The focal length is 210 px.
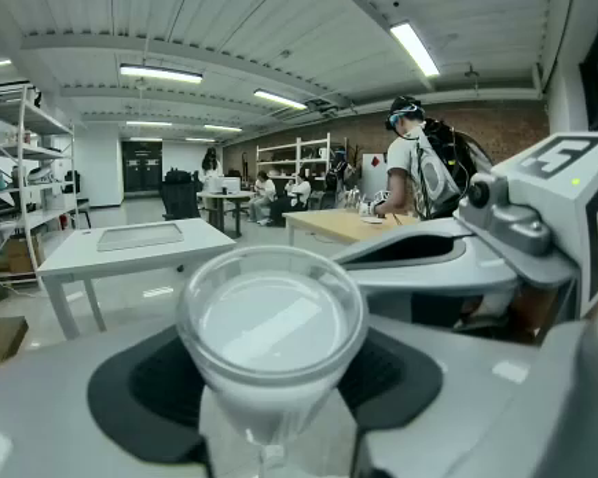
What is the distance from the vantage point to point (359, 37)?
5.777 feet

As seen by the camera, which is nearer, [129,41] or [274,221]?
[129,41]

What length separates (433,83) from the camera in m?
2.56

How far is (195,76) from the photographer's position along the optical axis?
2.04 meters

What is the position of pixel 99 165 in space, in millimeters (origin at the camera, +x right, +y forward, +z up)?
(-5632, 4074, 1967)

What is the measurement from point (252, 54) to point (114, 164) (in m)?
5.23

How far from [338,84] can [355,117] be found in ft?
3.15

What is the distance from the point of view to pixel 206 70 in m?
2.41

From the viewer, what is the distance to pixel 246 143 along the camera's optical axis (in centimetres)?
529.9

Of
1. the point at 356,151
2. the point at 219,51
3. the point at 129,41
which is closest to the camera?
the point at 129,41

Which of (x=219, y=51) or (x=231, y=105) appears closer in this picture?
(x=219, y=51)

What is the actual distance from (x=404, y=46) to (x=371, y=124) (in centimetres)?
235.5

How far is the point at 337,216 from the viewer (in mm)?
1556

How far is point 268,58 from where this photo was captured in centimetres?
226.6

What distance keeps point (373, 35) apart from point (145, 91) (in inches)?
158.17

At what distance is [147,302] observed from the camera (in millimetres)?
1400

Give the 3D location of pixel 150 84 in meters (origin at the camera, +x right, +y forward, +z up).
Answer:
(-2.666, 2.572, 2.800)
